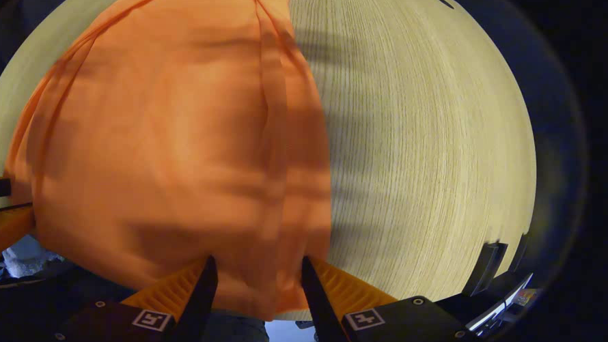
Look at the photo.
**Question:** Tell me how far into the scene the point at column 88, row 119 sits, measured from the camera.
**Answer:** 10cm.

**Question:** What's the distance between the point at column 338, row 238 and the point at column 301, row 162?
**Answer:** 6cm.

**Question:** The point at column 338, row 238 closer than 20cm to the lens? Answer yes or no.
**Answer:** Yes.

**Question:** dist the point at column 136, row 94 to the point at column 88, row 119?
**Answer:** 5cm.

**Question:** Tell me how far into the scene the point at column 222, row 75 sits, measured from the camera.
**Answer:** 13cm.

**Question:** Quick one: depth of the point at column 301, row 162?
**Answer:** 13cm.

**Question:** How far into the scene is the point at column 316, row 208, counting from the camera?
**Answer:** 13cm.

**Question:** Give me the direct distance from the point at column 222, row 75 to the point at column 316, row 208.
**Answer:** 12cm.

